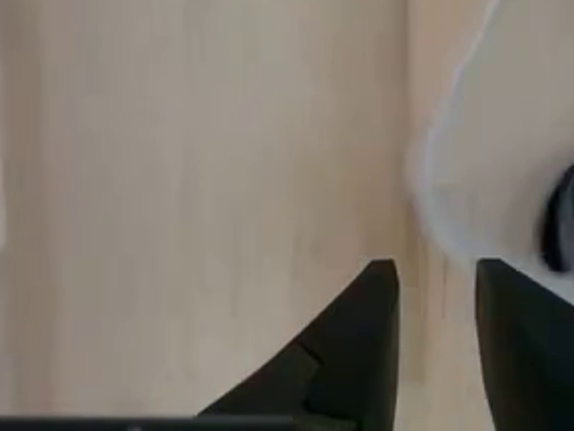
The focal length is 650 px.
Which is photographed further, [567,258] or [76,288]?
[76,288]

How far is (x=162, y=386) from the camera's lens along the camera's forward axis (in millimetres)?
234

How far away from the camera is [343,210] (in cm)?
22.9

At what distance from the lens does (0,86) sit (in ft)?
0.744

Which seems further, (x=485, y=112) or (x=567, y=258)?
(x=485, y=112)

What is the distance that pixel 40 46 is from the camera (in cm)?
22.6

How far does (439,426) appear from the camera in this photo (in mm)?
235

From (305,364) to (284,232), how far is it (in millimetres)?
160

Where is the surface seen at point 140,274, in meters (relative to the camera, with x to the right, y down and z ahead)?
(-0.048, 0.019, 0.231)

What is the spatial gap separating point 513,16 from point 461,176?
0.202 feet

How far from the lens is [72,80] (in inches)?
8.92

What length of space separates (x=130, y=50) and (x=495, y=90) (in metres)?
0.128

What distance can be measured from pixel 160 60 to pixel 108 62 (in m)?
0.017

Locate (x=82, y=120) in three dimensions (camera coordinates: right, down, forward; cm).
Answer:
(-6.7, -3.2, 22.7)

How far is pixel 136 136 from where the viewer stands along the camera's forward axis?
22.8 centimetres

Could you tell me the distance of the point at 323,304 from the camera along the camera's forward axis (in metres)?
0.232

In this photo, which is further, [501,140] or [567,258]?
[501,140]

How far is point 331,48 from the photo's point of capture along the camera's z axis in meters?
0.225

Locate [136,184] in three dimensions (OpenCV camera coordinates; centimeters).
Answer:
(-5.0, -1.1, 22.9)

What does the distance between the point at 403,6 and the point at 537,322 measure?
0.554 feet

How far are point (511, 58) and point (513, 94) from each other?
1.3cm
